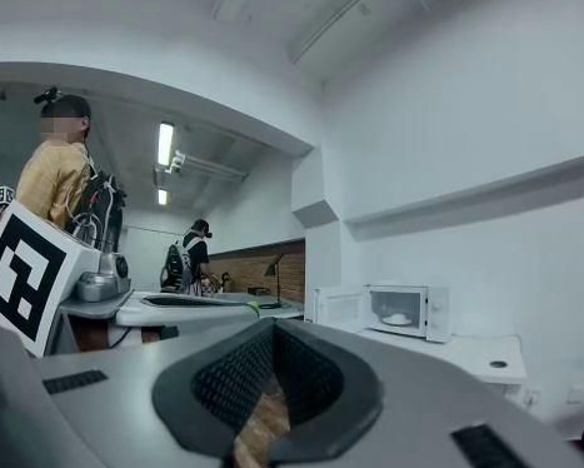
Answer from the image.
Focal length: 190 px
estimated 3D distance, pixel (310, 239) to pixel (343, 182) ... 0.58 meters
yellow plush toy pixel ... Not visible
